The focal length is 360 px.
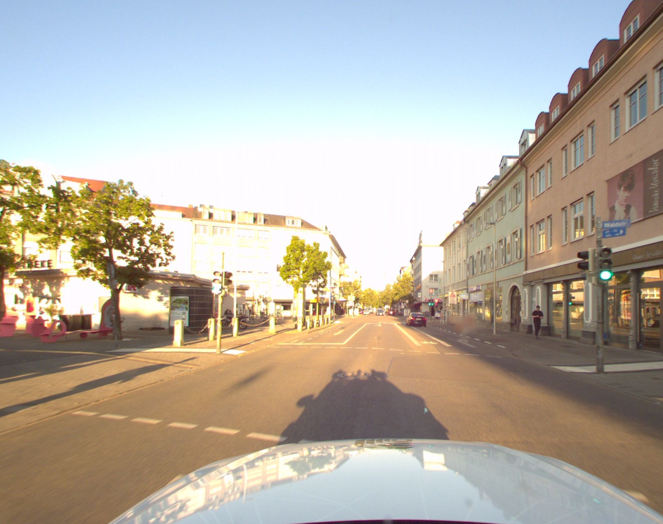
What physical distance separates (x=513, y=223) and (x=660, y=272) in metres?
12.4

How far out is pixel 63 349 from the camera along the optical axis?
14.7m

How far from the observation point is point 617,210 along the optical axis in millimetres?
12939

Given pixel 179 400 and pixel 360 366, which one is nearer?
pixel 179 400

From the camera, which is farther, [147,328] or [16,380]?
[147,328]

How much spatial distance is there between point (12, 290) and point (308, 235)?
46099mm

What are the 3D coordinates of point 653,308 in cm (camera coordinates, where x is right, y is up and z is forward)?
(1401, -192, 1359)

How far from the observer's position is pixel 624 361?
926 cm

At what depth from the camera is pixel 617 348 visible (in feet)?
39.3

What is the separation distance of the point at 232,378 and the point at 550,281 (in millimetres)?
17465

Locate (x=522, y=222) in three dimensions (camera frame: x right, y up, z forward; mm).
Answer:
(12742, 2574, 22543)

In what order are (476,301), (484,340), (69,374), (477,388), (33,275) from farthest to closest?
(476,301), (33,275), (484,340), (69,374), (477,388)

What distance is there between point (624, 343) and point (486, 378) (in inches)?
436

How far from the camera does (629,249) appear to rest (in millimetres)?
12011

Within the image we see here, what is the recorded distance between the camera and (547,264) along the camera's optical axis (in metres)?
18.6

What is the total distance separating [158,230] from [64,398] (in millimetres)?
15036

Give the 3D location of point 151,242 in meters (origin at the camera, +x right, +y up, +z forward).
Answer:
(-9.16, 0.85, 20.14)

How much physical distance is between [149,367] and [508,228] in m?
24.0

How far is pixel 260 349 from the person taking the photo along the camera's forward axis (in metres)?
15.2

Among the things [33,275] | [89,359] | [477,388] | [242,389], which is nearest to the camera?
[477,388]

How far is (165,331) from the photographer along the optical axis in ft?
79.0

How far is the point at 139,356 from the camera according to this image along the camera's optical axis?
1235 centimetres

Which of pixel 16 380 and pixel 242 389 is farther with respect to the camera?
pixel 16 380
